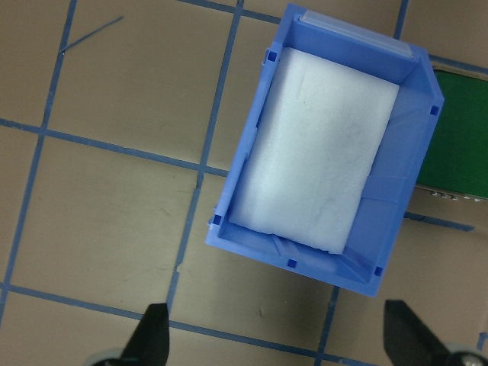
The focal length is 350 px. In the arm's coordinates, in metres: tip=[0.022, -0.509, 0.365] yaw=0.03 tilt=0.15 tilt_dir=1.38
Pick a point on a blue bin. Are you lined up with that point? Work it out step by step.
Blue bin: at (392, 60)
Going straight down, the gripper lands at: (251, 237)
Offset right in the picture ~ 0.193 m
Offset up in the picture ~ 0.227 m
Picture right, in the arm's axes = (cos(yaw), sin(yaw)) = (cos(0.03), sin(0.03)) = (1.000, 0.030)
Picture up, in the arm's axes = (-sin(yaw), cos(yaw)) = (-0.030, 1.000)
Move = offset right * picture right + offset up * picture up = 0.193 * (1.000, 0.030) + 0.227 * (-0.030, 1.000) = (0.186, 0.233) m
New position = tip + move = (0.022, -0.509) + (0.186, 0.233) = (0.208, -0.276) m
Distance to move = sqrt(0.186**2 + 0.233**2) = 0.298 m
Lined up (within 0.02 m)? 0.298 >= 0.02, so no
